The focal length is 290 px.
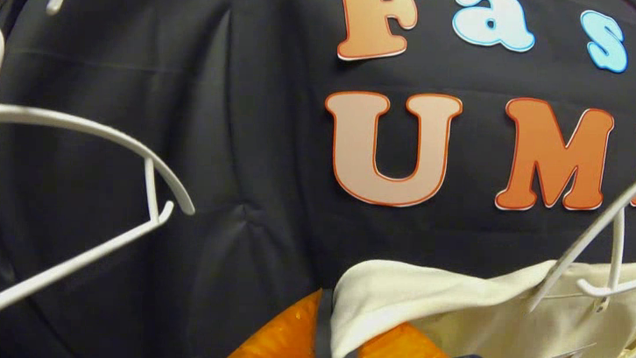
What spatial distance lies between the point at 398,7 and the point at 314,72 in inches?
13.36

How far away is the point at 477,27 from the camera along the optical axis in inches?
22.70

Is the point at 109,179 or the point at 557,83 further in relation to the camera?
the point at 557,83

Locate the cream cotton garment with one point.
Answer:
[477,298]

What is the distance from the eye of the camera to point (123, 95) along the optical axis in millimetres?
419

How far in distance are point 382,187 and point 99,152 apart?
669 millimetres

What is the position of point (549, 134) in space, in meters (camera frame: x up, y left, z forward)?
(0.124, -0.606, 0.541)

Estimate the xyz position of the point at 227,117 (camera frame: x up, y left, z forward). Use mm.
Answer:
(201, 270, 778)

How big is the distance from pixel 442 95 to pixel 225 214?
686mm

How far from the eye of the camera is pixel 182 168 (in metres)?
0.619

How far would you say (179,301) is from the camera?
0.597 m

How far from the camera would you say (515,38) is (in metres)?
0.540

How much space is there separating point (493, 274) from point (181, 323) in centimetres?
88.0

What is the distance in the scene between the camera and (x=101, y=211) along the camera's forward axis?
0.383 meters

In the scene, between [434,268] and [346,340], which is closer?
[346,340]

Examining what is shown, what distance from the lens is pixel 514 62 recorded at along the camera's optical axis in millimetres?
554

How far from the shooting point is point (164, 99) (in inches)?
21.10

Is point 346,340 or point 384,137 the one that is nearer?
point 346,340
